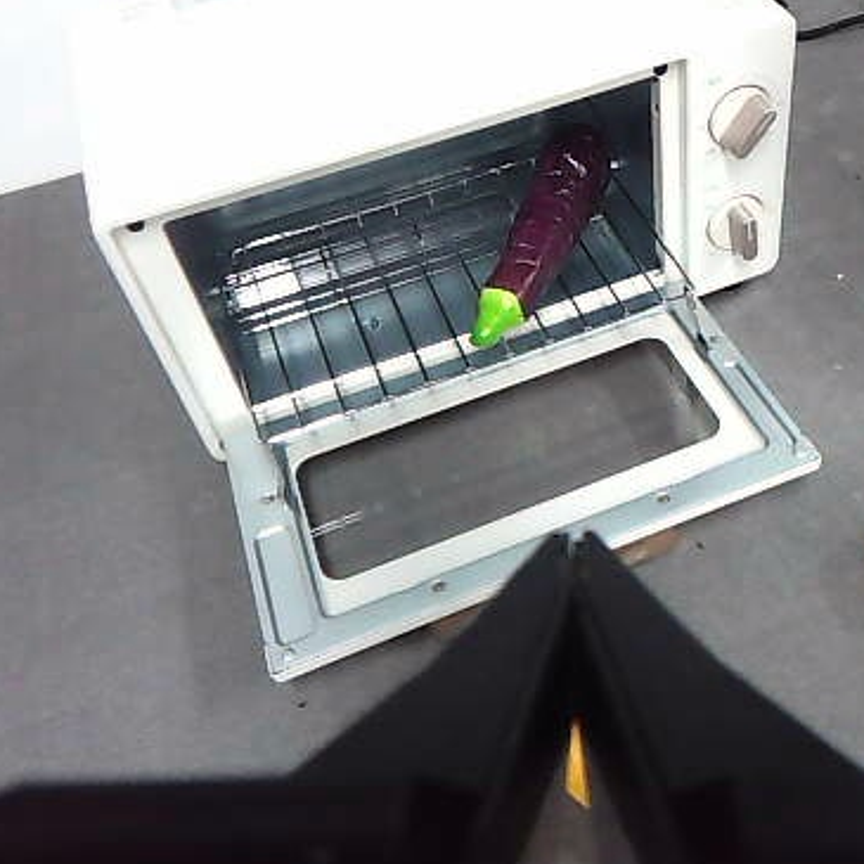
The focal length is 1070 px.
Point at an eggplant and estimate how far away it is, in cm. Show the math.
Position in the image: (543, 218)
Edge pixels: (513, 228), (572, 252)
Span in pixels = √((572 − 513)² + (252 − 228)²) = 64 px
Real span ≈ 3.7 cm
Depth = focal length × real span / span in pixels = 1070 × 3.7 / 64 = 61.9 cm
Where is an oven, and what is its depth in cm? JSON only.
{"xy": [415, 31], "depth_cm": 57.1}
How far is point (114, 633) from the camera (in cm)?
56.9
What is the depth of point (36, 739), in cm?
53.1
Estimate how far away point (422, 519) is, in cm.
60.4
